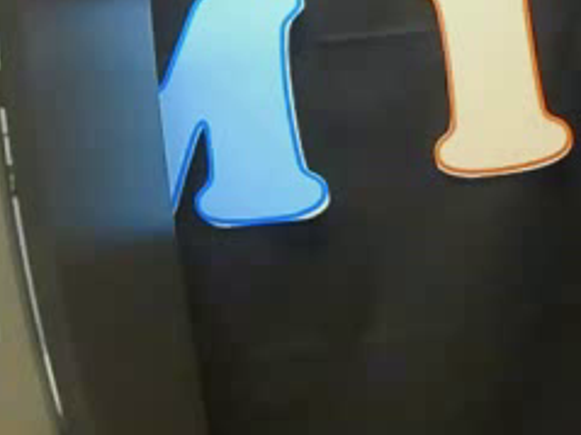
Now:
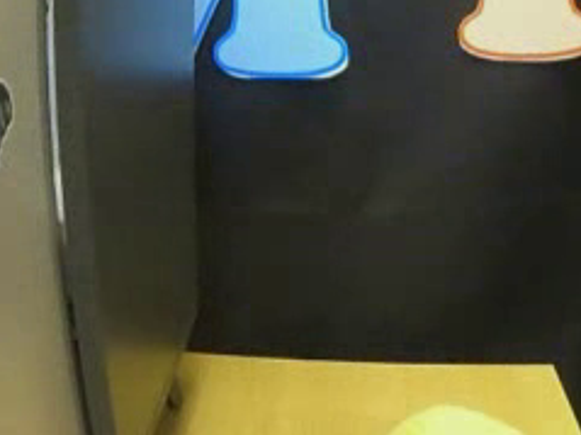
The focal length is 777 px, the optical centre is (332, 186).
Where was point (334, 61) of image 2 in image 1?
[315, 201]
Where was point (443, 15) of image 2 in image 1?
[417, 138]
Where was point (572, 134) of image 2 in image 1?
[561, 235]
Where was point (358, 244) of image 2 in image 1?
[363, 367]
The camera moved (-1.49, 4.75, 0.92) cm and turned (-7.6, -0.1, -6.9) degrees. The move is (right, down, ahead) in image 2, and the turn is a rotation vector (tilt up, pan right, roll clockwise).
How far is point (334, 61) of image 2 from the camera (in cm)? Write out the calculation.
Match in image 1: (315, 201)
Lens distortion: too large to triangulate
Depth ≈ 83.9 cm
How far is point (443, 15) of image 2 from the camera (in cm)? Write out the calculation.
Match in image 1: (417, 138)
Lens distortion: too large to triangulate
Depth ≈ 84.8 cm
